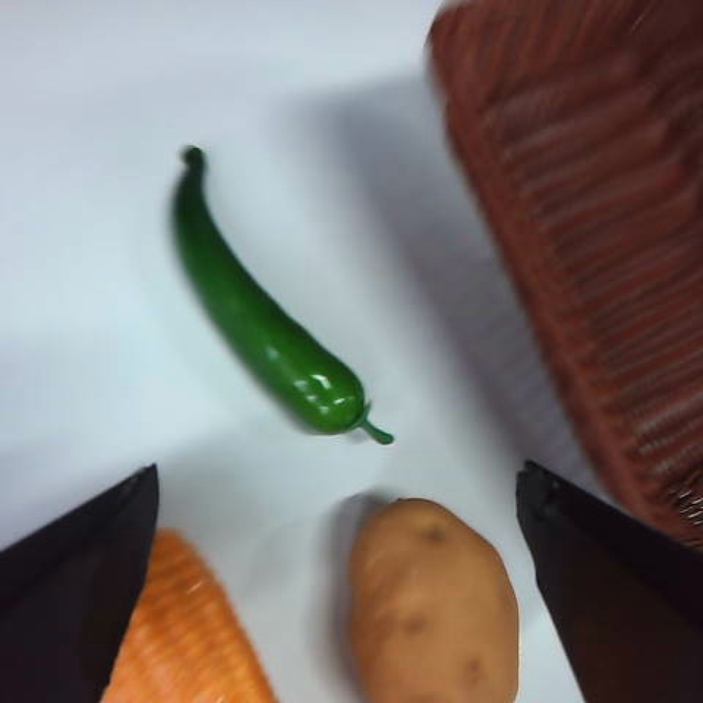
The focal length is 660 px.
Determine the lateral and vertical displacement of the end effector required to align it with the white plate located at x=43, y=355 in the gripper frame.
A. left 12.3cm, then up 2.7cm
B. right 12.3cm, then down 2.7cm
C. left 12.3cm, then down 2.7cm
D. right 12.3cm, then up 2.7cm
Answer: C.
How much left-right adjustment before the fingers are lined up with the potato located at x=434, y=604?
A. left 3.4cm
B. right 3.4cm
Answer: B.
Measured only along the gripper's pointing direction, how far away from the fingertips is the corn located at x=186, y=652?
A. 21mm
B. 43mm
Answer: B.
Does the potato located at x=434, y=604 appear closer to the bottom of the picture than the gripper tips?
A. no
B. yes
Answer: B.
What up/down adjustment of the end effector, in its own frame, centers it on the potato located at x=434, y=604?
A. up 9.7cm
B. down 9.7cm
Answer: B.
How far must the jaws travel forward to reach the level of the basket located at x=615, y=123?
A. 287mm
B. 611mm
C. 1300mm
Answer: A.
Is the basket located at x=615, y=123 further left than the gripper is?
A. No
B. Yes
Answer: A.
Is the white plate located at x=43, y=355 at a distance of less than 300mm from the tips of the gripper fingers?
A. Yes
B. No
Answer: A.
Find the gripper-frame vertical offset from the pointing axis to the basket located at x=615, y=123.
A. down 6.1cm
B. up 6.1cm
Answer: B.
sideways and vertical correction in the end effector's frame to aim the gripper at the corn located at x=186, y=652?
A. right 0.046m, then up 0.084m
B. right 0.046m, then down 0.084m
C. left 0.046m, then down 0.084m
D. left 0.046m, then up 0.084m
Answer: C.
